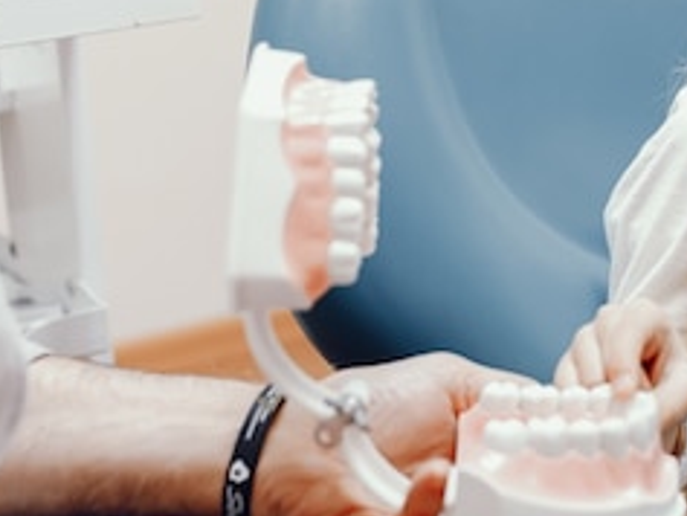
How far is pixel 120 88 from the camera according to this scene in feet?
7.81

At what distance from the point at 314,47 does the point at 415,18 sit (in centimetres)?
8

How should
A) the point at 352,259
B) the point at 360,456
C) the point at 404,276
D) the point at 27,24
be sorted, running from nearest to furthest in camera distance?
the point at 352,259, the point at 360,456, the point at 404,276, the point at 27,24

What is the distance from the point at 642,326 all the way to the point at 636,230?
180mm

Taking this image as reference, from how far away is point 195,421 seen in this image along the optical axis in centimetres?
93

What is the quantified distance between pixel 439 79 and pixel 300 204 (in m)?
0.45

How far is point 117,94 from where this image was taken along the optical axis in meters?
2.38

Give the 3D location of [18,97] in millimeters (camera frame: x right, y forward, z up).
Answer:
(-302, 1523, 151)

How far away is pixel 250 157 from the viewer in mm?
630

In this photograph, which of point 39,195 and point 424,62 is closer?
point 424,62

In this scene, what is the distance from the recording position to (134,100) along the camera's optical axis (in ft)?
7.86

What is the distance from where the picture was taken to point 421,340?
3.31ft

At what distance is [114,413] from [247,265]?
347 mm

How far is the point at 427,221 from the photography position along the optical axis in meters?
1.01

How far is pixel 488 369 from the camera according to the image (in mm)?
958

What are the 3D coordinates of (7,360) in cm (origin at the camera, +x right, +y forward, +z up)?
(-11, 55, -3)

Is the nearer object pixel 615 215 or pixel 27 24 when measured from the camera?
pixel 615 215

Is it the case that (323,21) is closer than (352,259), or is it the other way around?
(352,259)

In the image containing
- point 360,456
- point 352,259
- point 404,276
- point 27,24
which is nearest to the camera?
point 352,259

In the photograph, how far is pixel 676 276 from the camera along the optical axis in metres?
0.97

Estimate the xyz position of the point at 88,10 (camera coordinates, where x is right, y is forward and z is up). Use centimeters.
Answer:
(-22, 138, 21)

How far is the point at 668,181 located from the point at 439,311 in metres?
0.16

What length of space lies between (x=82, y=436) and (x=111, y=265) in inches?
60.8
